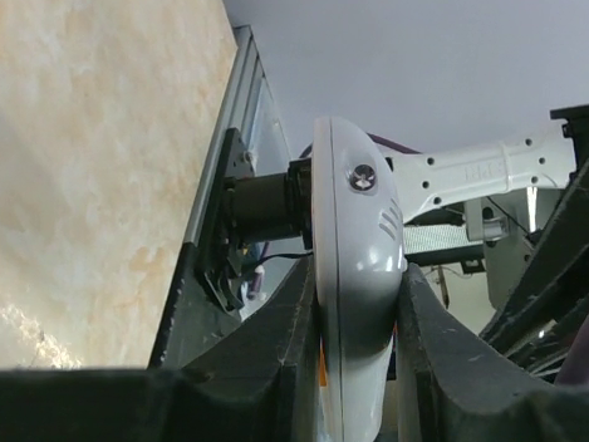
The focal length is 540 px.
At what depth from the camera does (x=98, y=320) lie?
12.09 inches

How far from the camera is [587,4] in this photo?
66.2 cm

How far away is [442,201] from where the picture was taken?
0.48 meters

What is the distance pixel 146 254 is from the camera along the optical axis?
37.0 cm

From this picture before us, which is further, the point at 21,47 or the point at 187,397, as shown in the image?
the point at 21,47

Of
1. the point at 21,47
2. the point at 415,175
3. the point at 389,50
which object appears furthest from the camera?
the point at 389,50

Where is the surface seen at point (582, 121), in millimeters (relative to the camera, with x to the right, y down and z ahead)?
(283, -98, 501)

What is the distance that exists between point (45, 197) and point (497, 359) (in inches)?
9.81

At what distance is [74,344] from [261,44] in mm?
550

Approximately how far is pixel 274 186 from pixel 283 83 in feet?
1.09

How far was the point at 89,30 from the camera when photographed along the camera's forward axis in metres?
0.34

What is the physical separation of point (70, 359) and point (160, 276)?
11.2 cm

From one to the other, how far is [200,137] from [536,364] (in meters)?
0.37

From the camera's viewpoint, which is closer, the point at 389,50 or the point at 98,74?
the point at 98,74

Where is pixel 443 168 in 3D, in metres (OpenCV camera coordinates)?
(0.135, -0.047, 0.475)

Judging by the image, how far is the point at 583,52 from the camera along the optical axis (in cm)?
71.0

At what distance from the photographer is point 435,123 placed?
81.4cm

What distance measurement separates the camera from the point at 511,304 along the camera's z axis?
20.0cm

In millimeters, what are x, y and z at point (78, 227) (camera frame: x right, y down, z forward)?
(-113, 3, 301)

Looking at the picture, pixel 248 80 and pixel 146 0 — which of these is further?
pixel 248 80

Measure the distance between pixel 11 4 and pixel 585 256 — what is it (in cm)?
28.0

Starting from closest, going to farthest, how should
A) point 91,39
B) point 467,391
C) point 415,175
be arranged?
point 467,391
point 91,39
point 415,175

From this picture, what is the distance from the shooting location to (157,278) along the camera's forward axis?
15.02 inches
